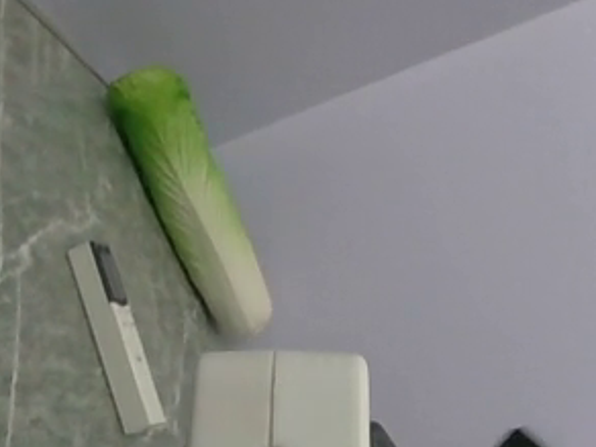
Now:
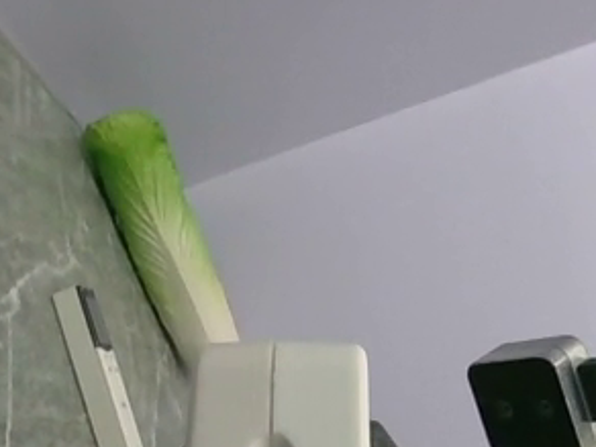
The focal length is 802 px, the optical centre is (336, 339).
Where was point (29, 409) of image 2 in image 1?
[38, 361]
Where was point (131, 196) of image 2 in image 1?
[155, 154]
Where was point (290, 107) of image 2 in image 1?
[318, 58]
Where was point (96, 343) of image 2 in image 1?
[111, 298]
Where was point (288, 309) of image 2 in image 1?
[319, 265]
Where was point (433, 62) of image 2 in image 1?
[465, 6]
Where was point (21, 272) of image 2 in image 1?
[33, 228]
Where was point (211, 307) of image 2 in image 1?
[238, 263]
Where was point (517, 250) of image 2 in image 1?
[553, 200]
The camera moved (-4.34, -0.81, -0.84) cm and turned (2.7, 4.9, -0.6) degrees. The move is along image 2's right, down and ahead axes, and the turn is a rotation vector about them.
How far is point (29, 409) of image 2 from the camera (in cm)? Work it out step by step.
Same point in image 1: (38, 361)
Lens distortion: small
With the camera's turn undone = (38, 361) rotated by (-2.7, -4.9, 0.6) degrees = (-44, 397)
Disparity in x = -44 - 29 = -73 px
Pixels from centre = -44 - 336 = -380 px
Depth = (focal length × move right - pixels from centre × move ahead) / disparity = (802 × (-4.34) - (-380) × (-0.84)) / (-73) = (-3480.68 - 319.2) / (-73) = -3799.88 / (-73) = 52.1 cm
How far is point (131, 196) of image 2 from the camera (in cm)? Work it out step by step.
Same point in image 1: (155, 154)
Lens distortion: small
With the camera's turn undone = (155, 154) rotated by (-2.7, -4.9, 0.6) degrees = (85, 187)
Disparity in x = 85 - 131 = -46 px
Pixels from centre = 85 - 336 = -251 px
Depth = (focal length × move right - pixels from centre × move ahead) / disparity = (802 × (-4.34) - (-251) × (-0.84)) / (-46) = (-3480.68 - 210.84) / (-46) = -3691.52 / (-46) = 80.3 cm
